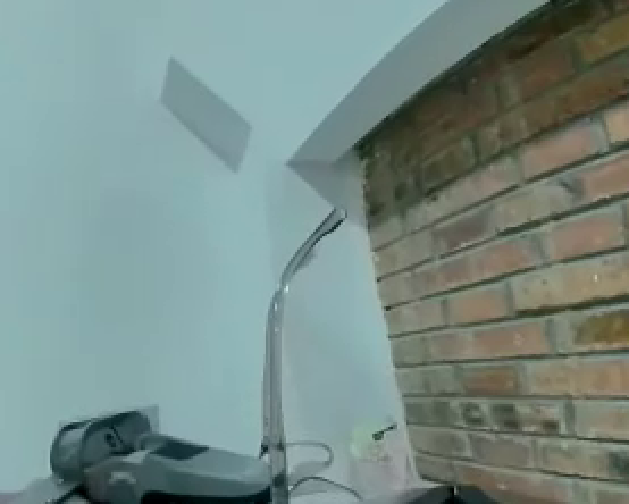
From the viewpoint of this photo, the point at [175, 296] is 66.8 cm away.
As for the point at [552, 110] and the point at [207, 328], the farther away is the point at [207, 328].
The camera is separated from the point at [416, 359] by 59.0 cm.
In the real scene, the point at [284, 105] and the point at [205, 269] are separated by 33.1 cm, point to point.
